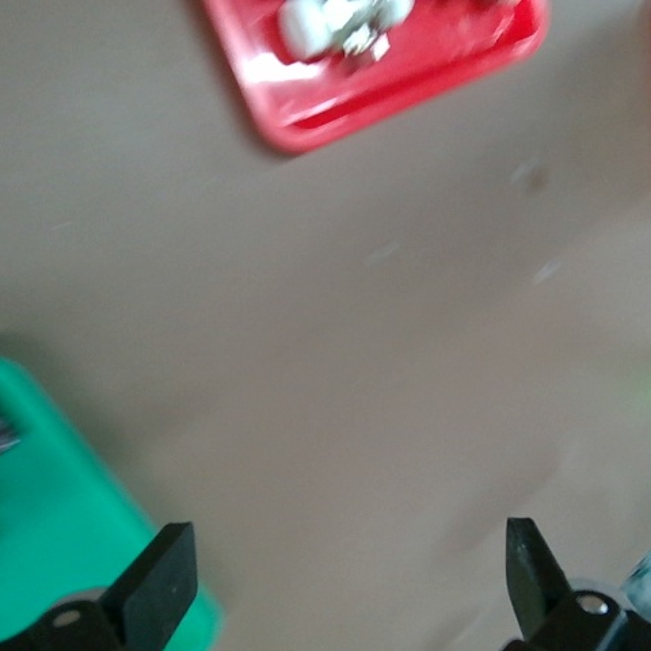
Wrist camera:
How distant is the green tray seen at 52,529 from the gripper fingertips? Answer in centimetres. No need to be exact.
36
